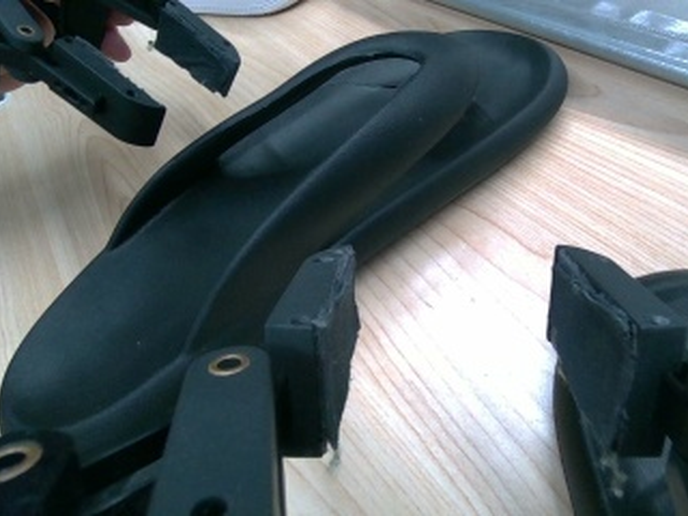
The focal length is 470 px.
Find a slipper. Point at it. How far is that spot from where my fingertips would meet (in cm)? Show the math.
Where the fingertips would meet: at (452, 284), depth ≈ 11.2 cm
Slipper: at (405, 115), depth ≈ 16.9 cm
Ahead = object depth - fingertip depth = 16.9 - 11.2 = 5.7 cm
Right of the fingertips ≈ -1.3 cm
Down from the fingertips ≈ -5.8 cm
Distance = sqrt(ahead^2 + right^2 + down^2) = sqrt(5.7^2 + (-1.3)^2 + (-5.8)^2) = 8.2 cm
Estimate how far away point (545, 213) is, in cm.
20.1
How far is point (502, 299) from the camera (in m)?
0.182
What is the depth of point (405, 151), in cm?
17.4
